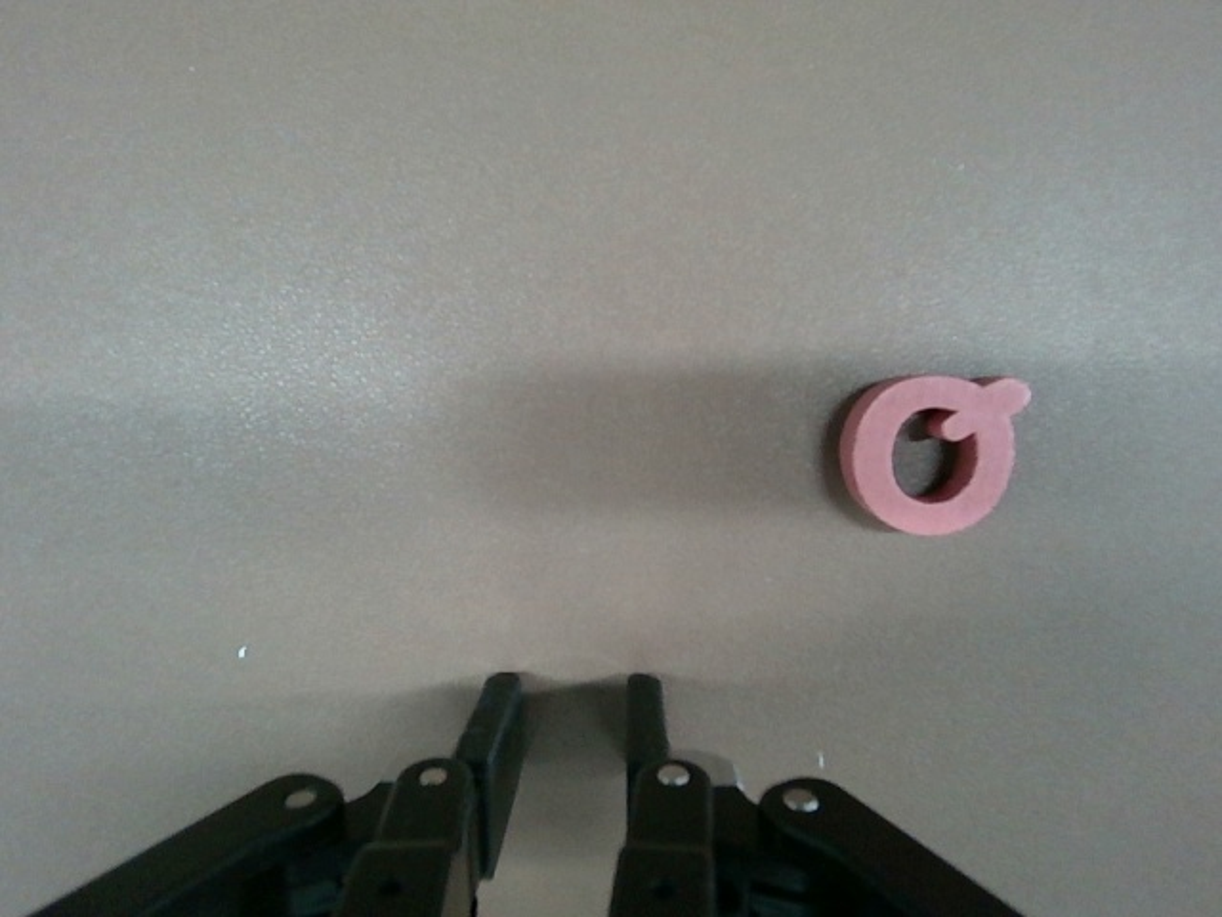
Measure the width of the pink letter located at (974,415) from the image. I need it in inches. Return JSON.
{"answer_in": 1.3}
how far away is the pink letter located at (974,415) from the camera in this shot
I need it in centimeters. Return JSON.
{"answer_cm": 14.5}
